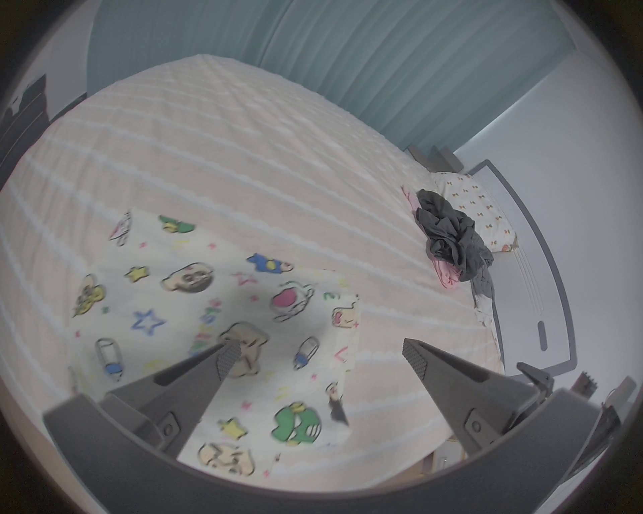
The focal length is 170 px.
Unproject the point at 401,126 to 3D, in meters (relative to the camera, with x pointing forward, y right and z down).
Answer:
(1.090, 0.629, -1.024)

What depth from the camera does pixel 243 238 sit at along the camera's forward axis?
221 millimetres

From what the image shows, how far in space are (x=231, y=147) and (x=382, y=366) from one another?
0.471m

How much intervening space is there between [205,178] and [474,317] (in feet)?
3.023

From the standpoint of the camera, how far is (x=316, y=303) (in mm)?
187

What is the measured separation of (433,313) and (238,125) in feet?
2.113

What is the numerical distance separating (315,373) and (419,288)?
327 mm

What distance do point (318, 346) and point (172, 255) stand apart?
0.177 m

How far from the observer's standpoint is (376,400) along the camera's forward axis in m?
0.210

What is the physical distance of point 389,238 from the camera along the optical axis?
1.311 feet

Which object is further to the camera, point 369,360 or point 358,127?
point 358,127

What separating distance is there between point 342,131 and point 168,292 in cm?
74.7

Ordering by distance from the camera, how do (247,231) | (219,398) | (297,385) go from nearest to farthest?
(219,398)
(297,385)
(247,231)

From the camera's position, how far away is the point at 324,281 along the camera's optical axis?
0.777 ft

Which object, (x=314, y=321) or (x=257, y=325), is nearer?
(x=257, y=325)

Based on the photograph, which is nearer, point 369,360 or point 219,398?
point 219,398

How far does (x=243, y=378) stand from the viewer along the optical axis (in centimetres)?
11.9

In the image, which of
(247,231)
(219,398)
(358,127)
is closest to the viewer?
(219,398)

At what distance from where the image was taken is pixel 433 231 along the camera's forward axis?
49.2 centimetres

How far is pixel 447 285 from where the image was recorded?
0.463 metres

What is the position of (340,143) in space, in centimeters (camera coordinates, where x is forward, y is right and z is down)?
(51.2, 6.3, -37.8)

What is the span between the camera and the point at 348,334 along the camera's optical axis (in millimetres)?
195

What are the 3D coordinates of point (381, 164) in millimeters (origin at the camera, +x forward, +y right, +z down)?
(623, 244, -373)
